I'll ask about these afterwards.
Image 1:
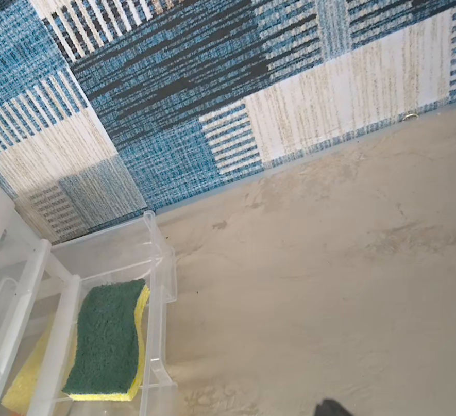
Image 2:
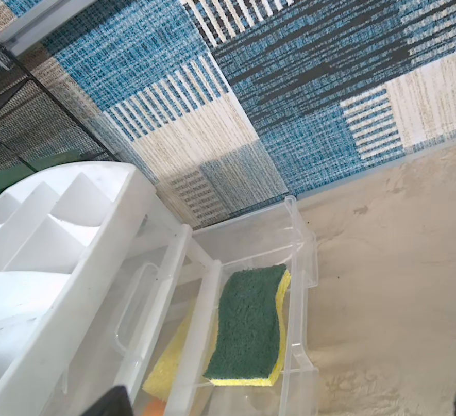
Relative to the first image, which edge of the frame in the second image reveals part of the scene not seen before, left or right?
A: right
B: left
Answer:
B
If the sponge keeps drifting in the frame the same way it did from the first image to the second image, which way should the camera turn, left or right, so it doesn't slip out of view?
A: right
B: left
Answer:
A
